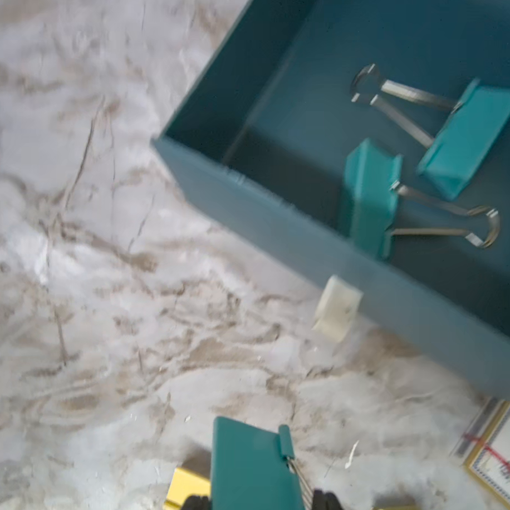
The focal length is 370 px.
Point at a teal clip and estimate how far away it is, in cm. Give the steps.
Position in the image: (480, 113)
Endpoints: (364, 68), (490, 148)
Apparent span = √((490 - 364)² + (148 - 68)²) = 149 px
Physical span ≈ 7.9 cm
Depth = focal length × physical span / apparent span = 370 × 7.9 / 149 = 19.6 cm
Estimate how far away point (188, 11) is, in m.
0.309
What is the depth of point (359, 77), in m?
0.207
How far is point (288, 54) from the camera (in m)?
0.209
